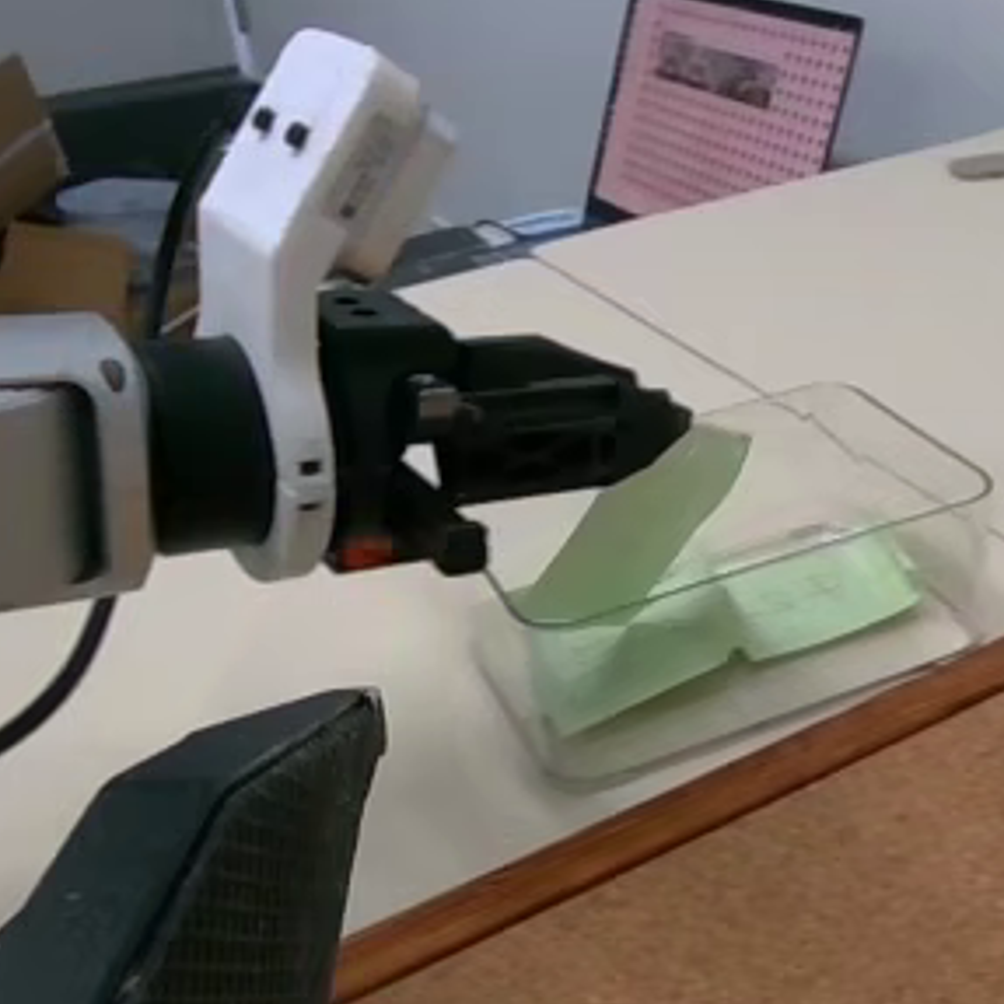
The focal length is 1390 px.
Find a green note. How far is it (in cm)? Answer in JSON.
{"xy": [638, 526], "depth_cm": 40.6}
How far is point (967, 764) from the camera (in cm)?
36.0
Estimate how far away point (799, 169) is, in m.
0.95
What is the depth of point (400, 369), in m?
0.32
